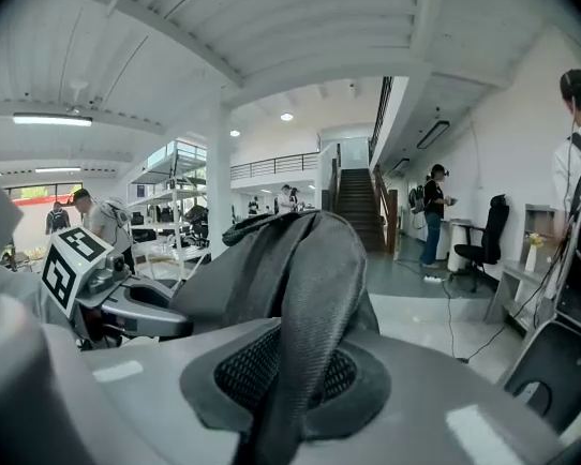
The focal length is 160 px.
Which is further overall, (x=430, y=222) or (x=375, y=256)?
(x=375, y=256)

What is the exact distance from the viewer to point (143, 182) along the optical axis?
209.8cm

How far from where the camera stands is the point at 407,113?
164.4 centimetres

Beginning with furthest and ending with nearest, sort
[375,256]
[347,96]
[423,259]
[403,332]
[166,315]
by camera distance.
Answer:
1. [347,96]
2. [375,256]
3. [423,259]
4. [403,332]
5. [166,315]

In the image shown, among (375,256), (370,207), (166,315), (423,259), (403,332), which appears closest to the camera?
(166,315)

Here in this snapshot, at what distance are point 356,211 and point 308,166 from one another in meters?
2.85

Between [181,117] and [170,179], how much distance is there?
1372 millimetres

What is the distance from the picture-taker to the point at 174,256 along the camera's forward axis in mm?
1561

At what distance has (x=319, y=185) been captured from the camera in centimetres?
301.4

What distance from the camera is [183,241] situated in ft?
8.37

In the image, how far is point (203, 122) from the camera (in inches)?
73.13

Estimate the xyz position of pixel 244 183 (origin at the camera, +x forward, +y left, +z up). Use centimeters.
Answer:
(628.0, 183.8, 197.3)

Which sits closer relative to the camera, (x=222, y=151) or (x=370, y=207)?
(x=222, y=151)

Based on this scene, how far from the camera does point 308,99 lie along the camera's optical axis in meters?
4.89

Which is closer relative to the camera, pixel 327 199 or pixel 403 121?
pixel 403 121

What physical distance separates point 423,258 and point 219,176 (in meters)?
3.08

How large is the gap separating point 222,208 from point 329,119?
18.564 feet

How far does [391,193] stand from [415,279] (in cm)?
163.6

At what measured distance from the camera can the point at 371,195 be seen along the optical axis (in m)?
4.27

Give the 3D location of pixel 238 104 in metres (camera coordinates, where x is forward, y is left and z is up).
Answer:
(1.649, 0.640, 1.580)

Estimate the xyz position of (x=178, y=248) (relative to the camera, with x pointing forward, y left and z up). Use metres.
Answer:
(1.506, 1.177, -0.162)

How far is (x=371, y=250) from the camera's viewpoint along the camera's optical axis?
2.97 meters

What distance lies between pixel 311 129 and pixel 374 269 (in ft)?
18.47
